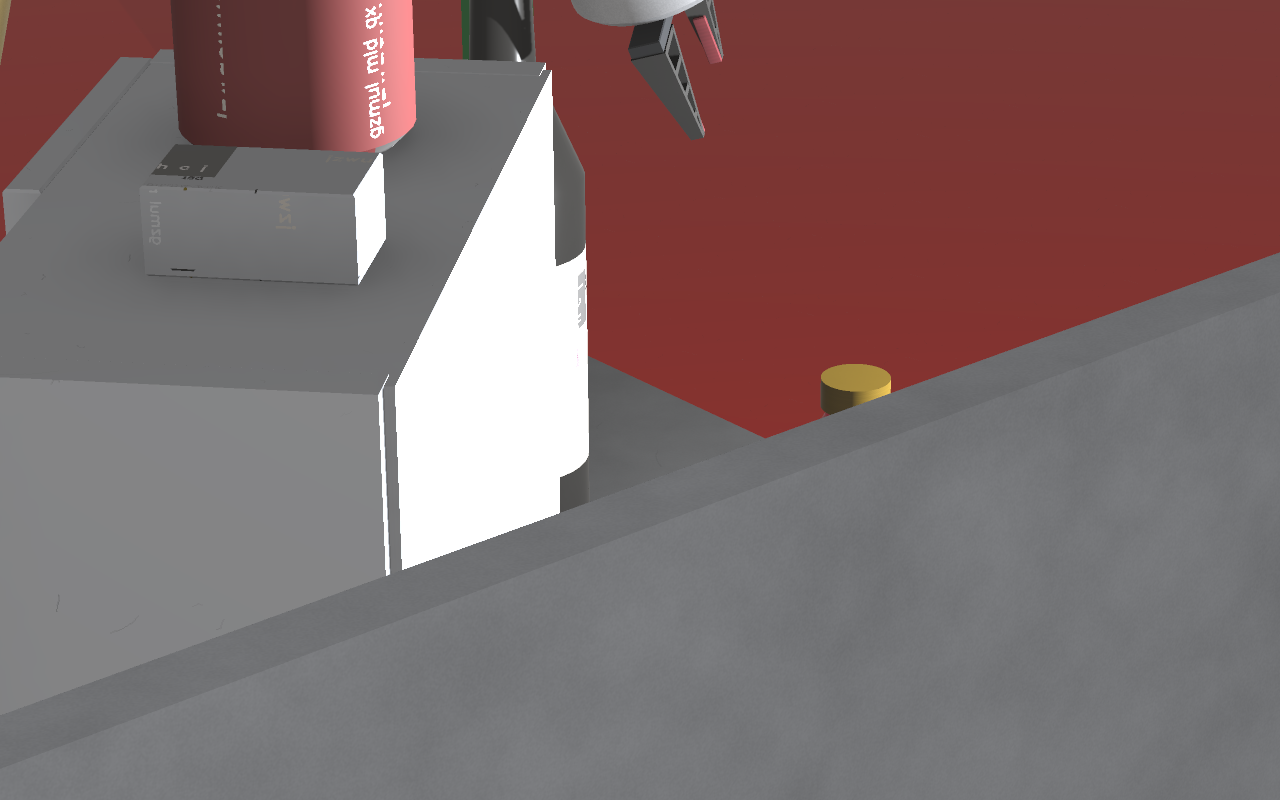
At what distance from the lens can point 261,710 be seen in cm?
74.7

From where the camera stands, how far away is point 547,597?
2.605 feet

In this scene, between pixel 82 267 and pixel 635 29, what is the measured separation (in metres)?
0.389

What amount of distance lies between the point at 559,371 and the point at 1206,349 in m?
0.734

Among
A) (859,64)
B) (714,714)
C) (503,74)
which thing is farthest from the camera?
(859,64)

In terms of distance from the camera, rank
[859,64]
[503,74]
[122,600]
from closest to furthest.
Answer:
[122,600]
[503,74]
[859,64]

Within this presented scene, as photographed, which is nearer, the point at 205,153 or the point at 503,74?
the point at 205,153

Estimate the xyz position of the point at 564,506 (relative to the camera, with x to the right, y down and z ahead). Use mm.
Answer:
(-37, 52, 1666)

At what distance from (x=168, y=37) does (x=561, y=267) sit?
3.060 metres

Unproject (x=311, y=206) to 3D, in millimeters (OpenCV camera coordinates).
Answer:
(-107, -63, 1108)

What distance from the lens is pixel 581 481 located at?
1674 millimetres

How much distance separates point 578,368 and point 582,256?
56 mm

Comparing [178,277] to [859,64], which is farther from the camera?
[859,64]

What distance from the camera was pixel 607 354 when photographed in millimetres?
3573

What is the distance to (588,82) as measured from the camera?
4.399 meters

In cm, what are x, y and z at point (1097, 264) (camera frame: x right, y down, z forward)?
(51.0, -15.1, 379.9)

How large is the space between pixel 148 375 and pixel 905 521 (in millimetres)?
287

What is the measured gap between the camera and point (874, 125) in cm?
423.6

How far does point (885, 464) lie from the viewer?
33.74 inches

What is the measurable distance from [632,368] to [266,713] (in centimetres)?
279.3

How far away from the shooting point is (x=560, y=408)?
164.4 centimetres

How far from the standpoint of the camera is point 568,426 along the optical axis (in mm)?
1652
